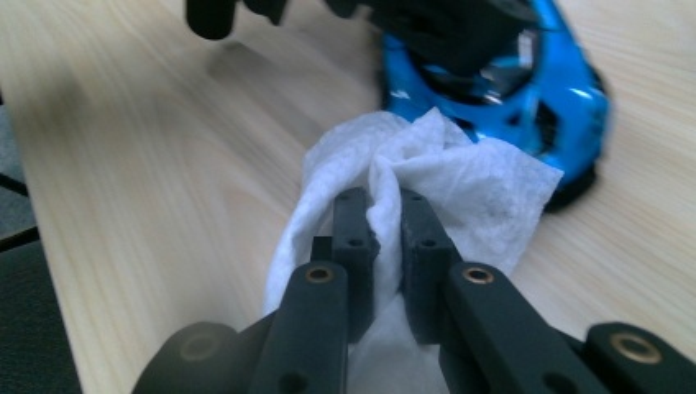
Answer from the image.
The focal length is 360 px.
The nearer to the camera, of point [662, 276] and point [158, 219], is point [662, 276].
